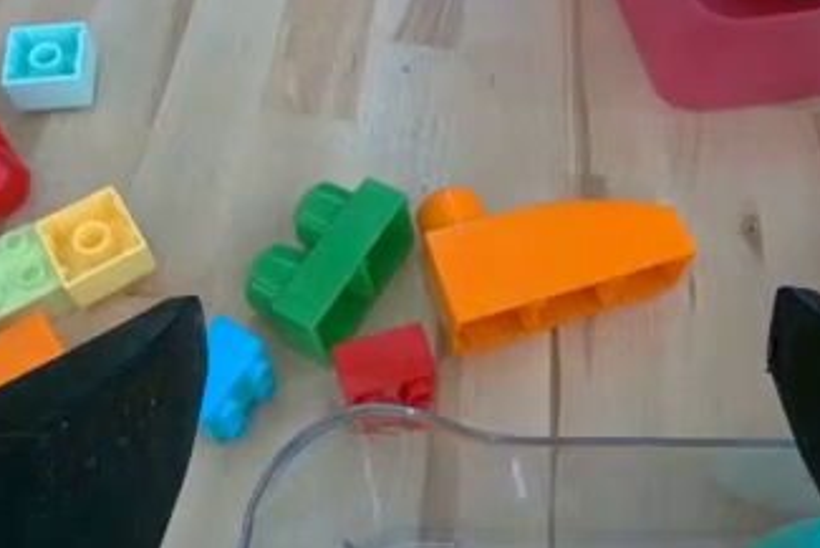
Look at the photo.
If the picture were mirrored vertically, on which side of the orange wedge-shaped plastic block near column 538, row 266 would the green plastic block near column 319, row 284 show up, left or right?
left
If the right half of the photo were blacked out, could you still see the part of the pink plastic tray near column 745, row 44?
no
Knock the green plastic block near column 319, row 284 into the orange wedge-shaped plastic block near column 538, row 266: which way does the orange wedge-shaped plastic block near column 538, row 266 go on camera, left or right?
right
